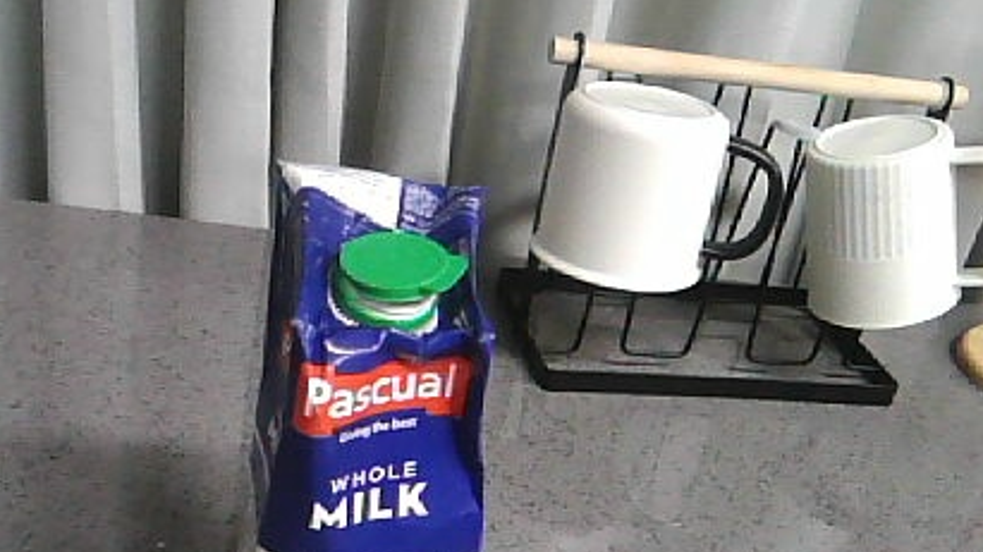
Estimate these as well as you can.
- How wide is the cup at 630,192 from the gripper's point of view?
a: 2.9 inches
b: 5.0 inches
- b: 5.0 inches
